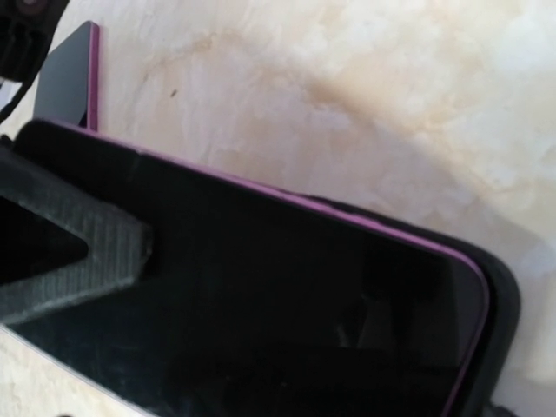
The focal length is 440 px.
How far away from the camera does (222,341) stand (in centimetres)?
10.7

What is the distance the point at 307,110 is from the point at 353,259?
68 millimetres

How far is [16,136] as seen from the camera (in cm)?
12.9

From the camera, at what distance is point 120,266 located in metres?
0.110

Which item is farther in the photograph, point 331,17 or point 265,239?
point 331,17

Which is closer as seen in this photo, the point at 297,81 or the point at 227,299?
the point at 227,299

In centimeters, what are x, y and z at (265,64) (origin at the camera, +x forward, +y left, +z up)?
(17.0, 0.3, 5.7)

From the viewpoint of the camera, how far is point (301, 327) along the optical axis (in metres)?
0.102

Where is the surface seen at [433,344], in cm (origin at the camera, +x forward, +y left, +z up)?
(9.4, -3.6, -3.0)

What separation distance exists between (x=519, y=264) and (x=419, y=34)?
0.072 m

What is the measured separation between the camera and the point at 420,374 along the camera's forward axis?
0.093 meters

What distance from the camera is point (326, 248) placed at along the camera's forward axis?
102 millimetres

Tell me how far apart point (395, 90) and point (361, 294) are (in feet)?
0.209

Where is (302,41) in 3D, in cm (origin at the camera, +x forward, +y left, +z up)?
(15.7, -1.1, 6.2)

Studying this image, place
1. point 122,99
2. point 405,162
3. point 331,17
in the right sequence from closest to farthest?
point 405,162 → point 331,17 → point 122,99

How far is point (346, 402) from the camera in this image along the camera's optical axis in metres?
0.097

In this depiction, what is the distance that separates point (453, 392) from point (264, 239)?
5.7 cm

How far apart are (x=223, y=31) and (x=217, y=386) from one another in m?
0.153

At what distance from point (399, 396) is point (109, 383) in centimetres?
7.8

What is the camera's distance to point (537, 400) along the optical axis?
0.088 m

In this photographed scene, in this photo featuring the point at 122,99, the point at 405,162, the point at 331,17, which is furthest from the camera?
the point at 122,99

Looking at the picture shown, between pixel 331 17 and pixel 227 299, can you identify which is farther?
pixel 331 17

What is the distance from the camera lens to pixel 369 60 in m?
0.135
